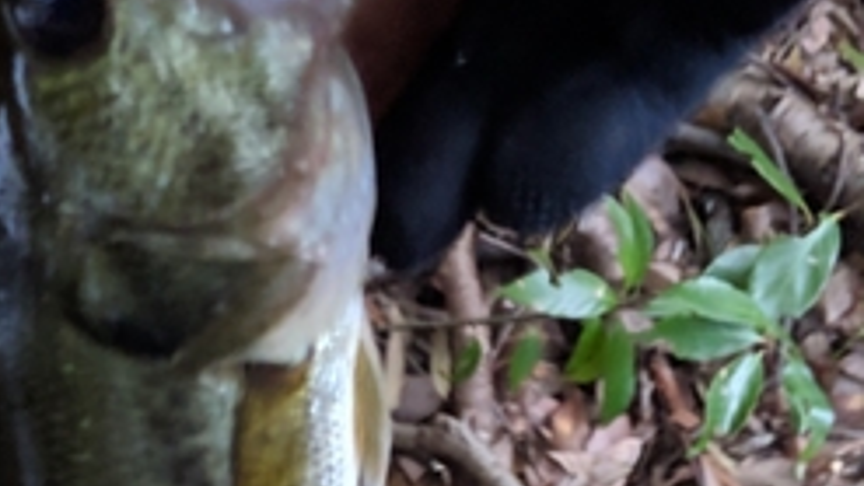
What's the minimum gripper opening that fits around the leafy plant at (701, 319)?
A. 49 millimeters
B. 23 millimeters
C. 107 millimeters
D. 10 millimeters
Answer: C.
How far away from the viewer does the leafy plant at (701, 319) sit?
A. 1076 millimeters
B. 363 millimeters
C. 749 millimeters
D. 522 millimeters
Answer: C.
